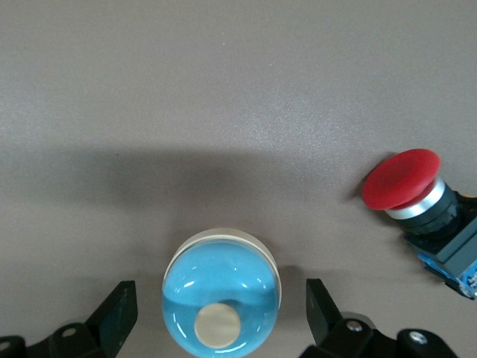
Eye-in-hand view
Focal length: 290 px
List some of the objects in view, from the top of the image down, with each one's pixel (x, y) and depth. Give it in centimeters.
red emergency stop button: [403, 180], 12.8 cm
blue round container: [221, 289], 12.5 cm

